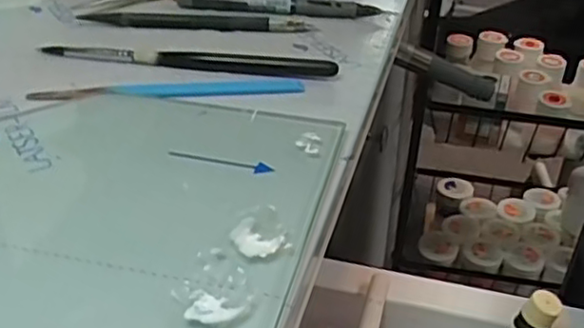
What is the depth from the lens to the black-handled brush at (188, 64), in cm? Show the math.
Opposite edges: (42, 52), (338, 68)
Physical size across the view ≈ 16.5 cm
Size in the image = √((338 - 42)² + (68 - 52)²) = 296 px
Focal length ≈ 680 px
Depth = focal length · physical size / size in the image = 680 · 16.5 / 296 = 37.9 cm
